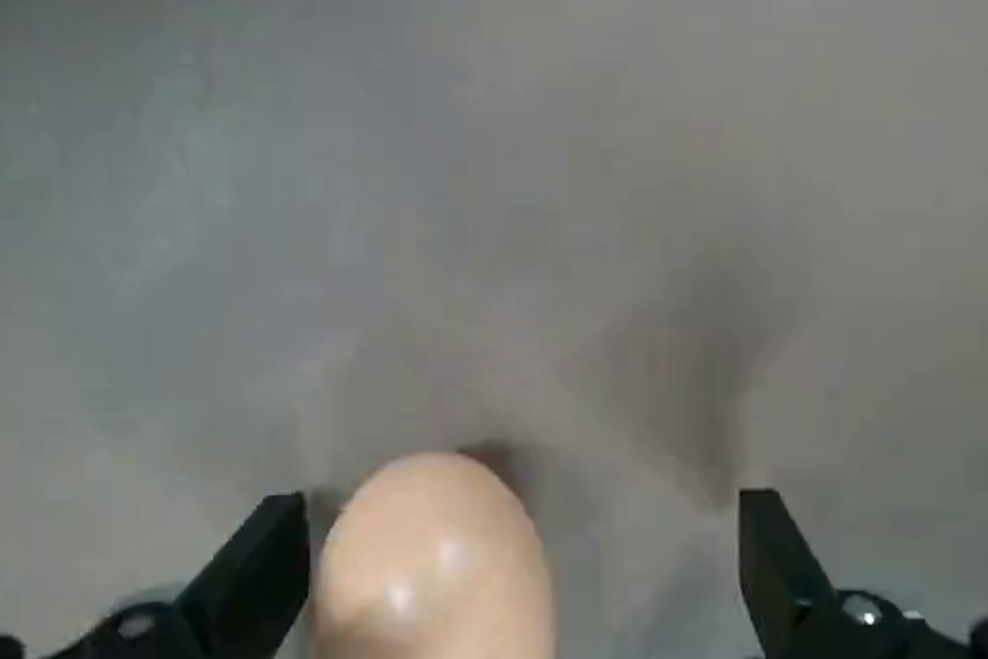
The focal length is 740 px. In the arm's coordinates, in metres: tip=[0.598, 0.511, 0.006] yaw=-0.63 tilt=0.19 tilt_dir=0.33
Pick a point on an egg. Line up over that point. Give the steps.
Egg: at (434, 602)
Going straight down, the gripper lands at: (529, 497)
Offset right in the image ~ -0.017 m
Offset up in the image ~ -0.006 m
Image right, in the arm's axes = (cos(yaw), sin(yaw)) = (cos(-0.63), sin(-0.63)) = (0.808, -0.589)
Image up, in the arm's axes = (-sin(yaw), cos(yaw)) = (0.589, 0.808)
Move = offset right * image right + offset up * image up = -0.017 * (0.808, -0.589) + (-0.006) * (0.589, 0.808) = (-0.017, 0.005) m
Target = tip + move = (0.598, 0.511) + (-0.017, 0.005) = (0.581, 0.516) m
Length of the move = sqrt((-0.017)**2 + 0.005**2) = 0.018 m
Lined up to begin with (within 0.02 m)? 0.018 < 0.02, so yes
